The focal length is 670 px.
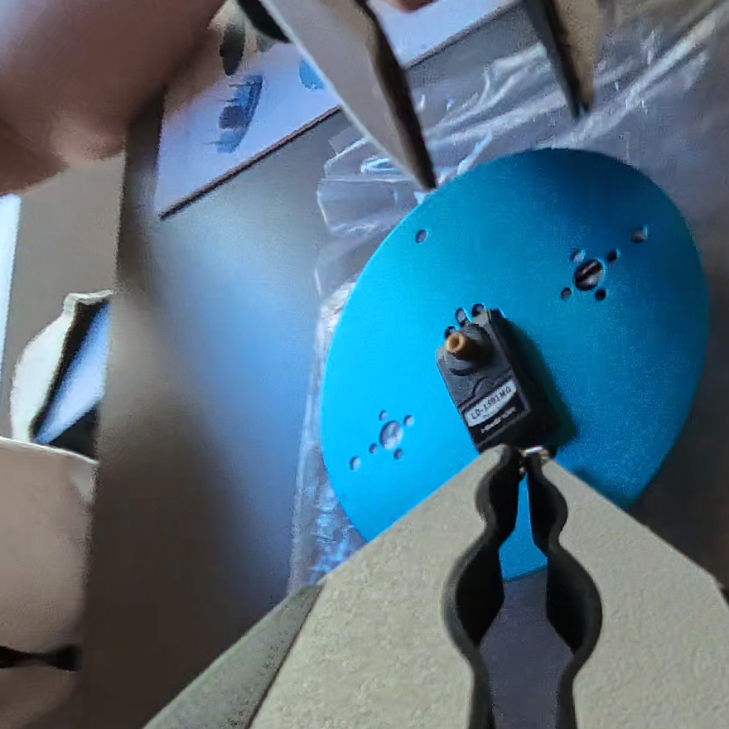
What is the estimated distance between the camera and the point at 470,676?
7.4 cm

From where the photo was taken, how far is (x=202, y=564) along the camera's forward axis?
0.952 ft

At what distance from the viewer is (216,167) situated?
37.8 cm

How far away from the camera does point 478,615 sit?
0.312 ft

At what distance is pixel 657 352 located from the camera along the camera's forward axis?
0.148 meters

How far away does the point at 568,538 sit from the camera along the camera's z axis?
9.7 centimetres

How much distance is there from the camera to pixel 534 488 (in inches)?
4.72

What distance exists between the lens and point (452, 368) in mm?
177
